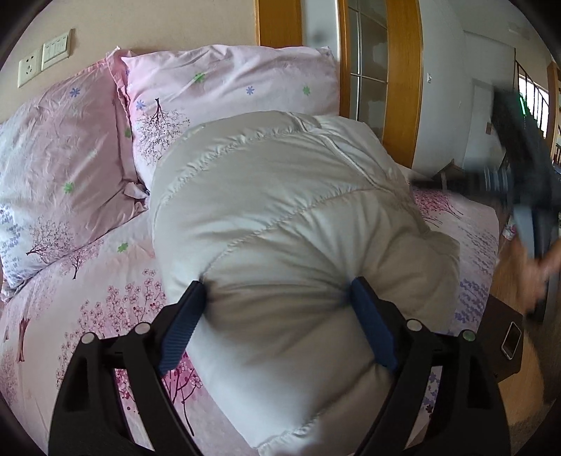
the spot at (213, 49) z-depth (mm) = 309
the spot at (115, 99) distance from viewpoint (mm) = 301
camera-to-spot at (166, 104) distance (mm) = 334
